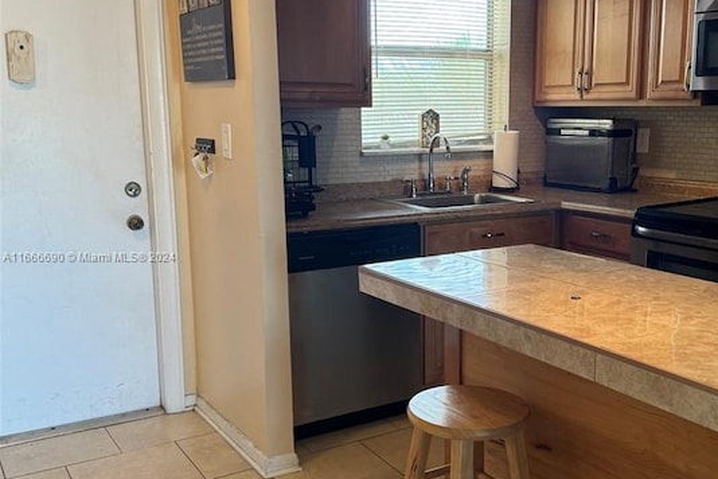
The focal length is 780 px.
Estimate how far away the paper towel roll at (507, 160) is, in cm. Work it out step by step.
Edges: (506, 129), (504, 190)
Real size ≈ 33.2 cm
Apparent size = √((506 - 504)² + (190 - 129)²) = 61 px
Depth = focal length × real size / apparent size = 780 × 33.2 / 61 = 424.5 cm
